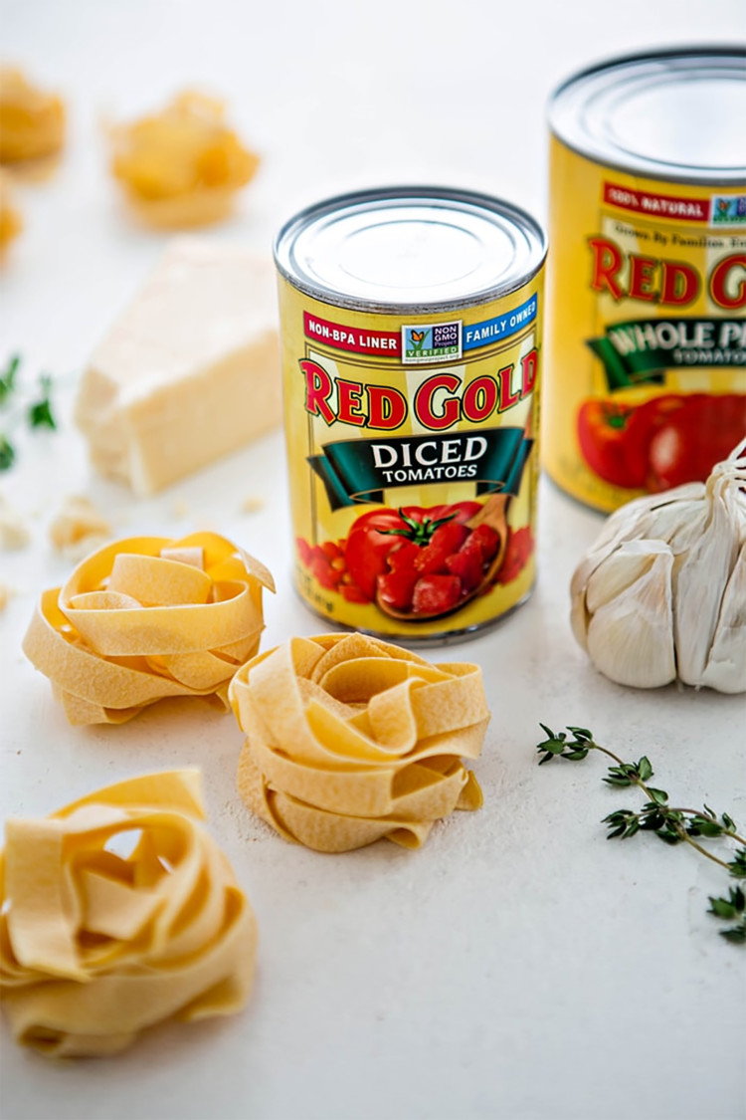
> How wide does the hand have to open to take the pappardelle pasta nest at (x=356, y=740)? Roughly is fine.
63 millimetres.
> How long is the can rim at (x=395, y=195)? Roughly is fine.
77 millimetres.
> Can u tell how long the silver can lid at (x=411, y=250) is
Roughly is fine.
75 millimetres.
> For the wedge of parmesan cheese at (x=185, y=367) and the pappardelle pasta nest at (x=356, y=740), whose distance to the camera is larger?
The wedge of parmesan cheese.
